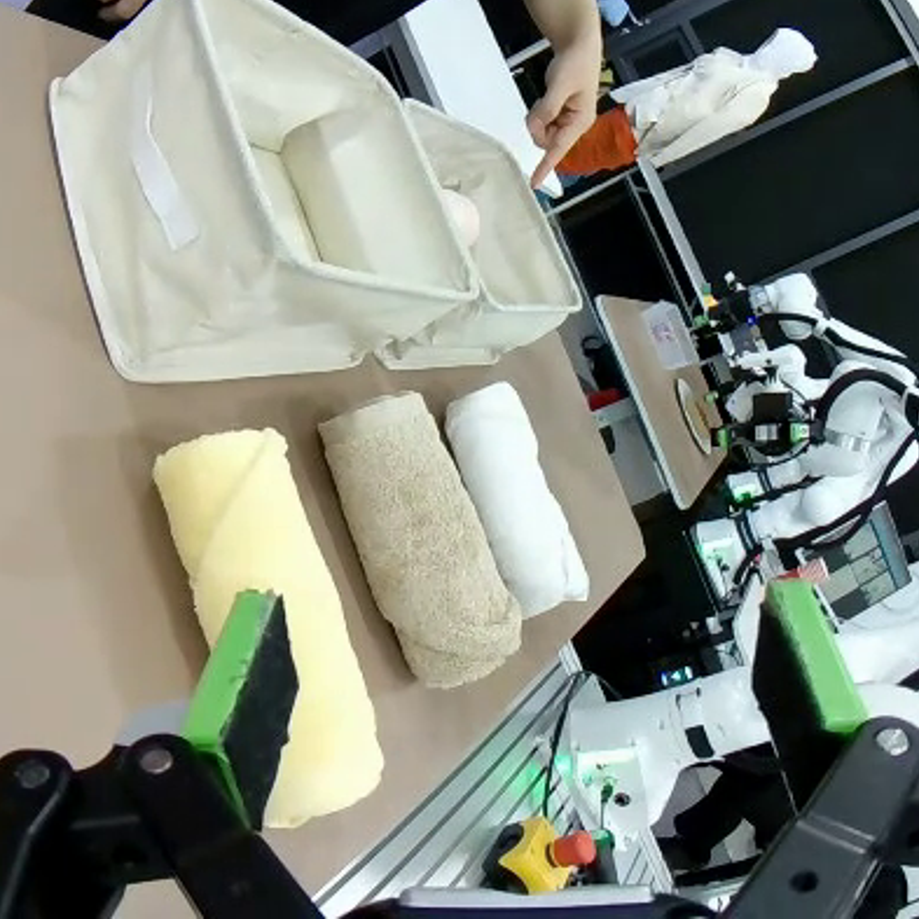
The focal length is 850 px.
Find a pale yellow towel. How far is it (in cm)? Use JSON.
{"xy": [239, 522], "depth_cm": 41.8}
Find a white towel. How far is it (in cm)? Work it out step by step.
Position in the image: (487, 426)
Opposite edges: (475, 393), (553, 604)
Size in pixels = √((553 − 475)² + (604 − 393)²) = 225 px
Physical size ≈ 20.7 cm
Distance = focal length × physical size / size in pixels = 850 × 20.7 / 225 = 78.2 cm
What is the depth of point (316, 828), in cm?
43.9
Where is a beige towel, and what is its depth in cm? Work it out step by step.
Position in the image: (440, 592)
Opposite edges: (360, 409), (479, 676)
Size in pixels = √((479 − 360)² + (676 − 409)²) = 292 px
Physical size ≈ 20.2 cm
Distance = focal length × physical size / size in pixels = 850 × 20.2 / 292 = 58.8 cm
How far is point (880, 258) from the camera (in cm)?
401.5
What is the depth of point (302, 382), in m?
0.63
